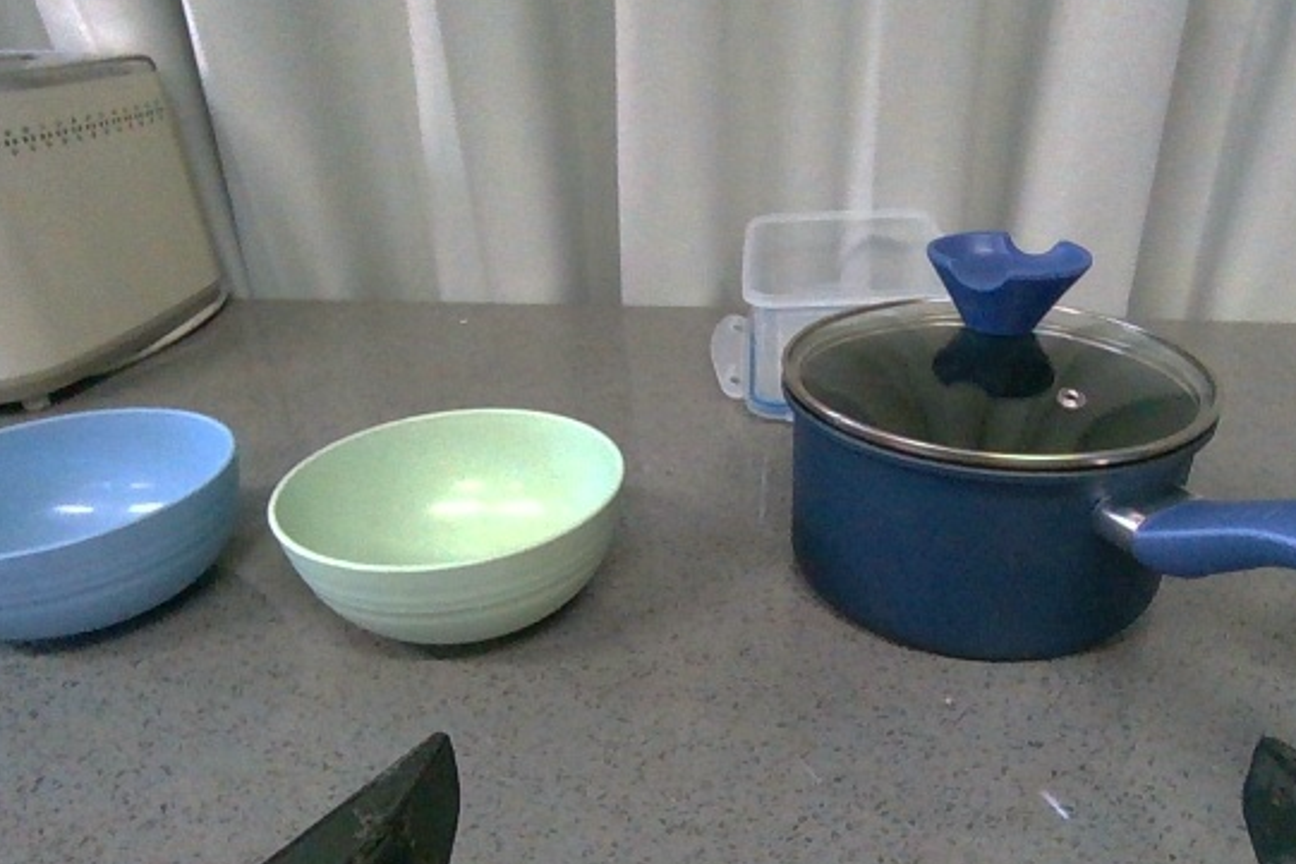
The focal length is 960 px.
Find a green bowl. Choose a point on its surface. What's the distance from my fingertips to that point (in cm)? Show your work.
Where the fingertips would meet: pixel (830, 761), depth ~ 10.0 cm
Green bowl: pixel (444, 525), depth ~ 43.2 cm
Ahead = object depth - fingertip depth = 43.2 - 10.0 = 33.2 cm
Right of the fingertips ~ -14.9 cm
Down from the fingertips ~ -3.3 cm
Distance = sqrt(ahead**2 + right**2 + down**2) = sqrt(33.2**2 + (-14.9)**2 + (-3.3)**2) = 36.5 cm
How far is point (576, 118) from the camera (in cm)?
71.1
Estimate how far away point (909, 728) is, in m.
0.336
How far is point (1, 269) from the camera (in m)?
0.543
